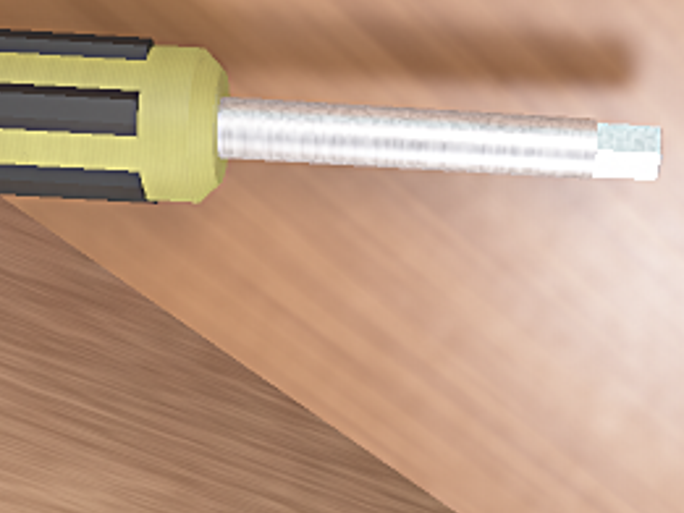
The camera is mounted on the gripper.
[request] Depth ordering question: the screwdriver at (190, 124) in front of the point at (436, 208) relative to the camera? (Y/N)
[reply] Y
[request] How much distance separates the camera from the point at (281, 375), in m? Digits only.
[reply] 0.231
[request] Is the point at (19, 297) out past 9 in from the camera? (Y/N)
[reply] Y
